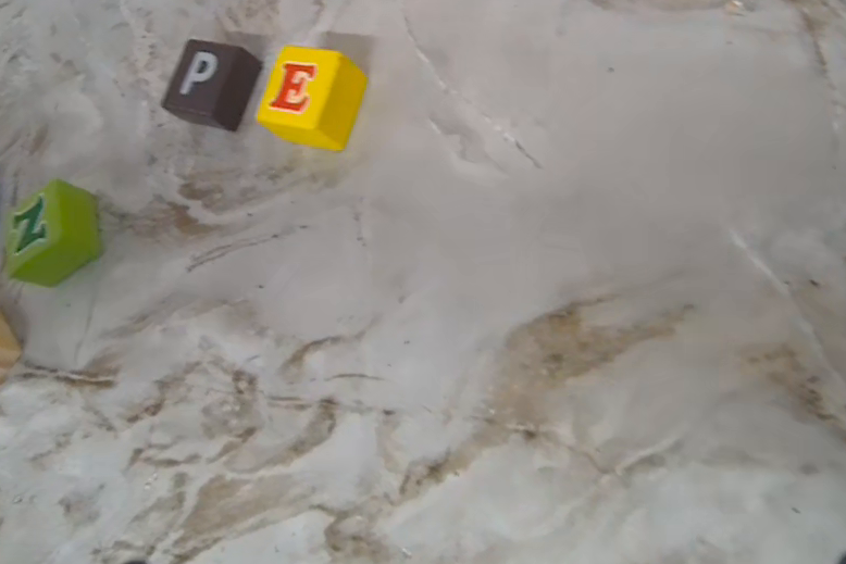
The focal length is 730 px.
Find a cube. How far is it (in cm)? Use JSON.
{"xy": [57, 242], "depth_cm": 28.4}
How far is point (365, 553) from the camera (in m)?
0.215
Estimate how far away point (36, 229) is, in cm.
28.8
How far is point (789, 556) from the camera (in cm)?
17.5
